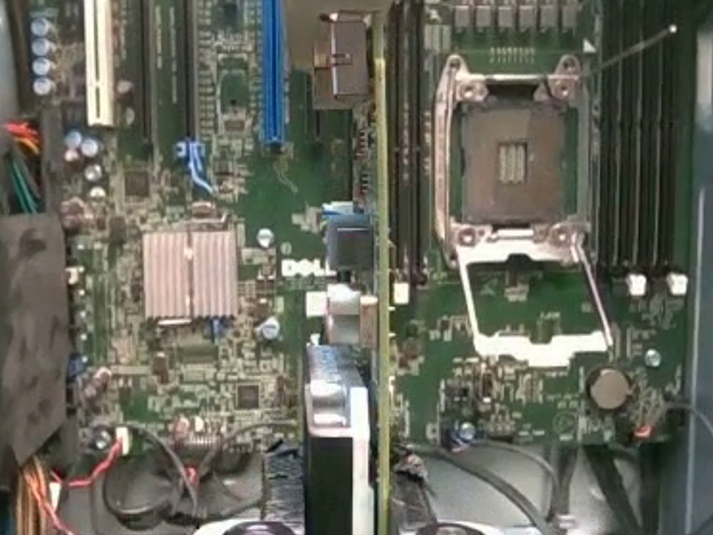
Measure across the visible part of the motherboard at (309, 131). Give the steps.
Real size ~ 31.0 cm
Opposite edges: (44, 135), (688, 126)
Size in pixels = sqrt((688 - 44)**2 + (135 - 126)**2) = 644 px
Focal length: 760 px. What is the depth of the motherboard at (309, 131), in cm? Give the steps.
Distance = focal length * real size / size in pixels = 760 * 31.0 / 644 = 36.6 cm
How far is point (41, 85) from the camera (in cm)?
35.1
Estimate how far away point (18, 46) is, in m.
0.354
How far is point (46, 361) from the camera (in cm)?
31.9
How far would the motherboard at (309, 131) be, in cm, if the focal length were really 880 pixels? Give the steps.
Distance = focal length * real size / size in pixels = 880 * 31.0 / 644 = 42.4 cm
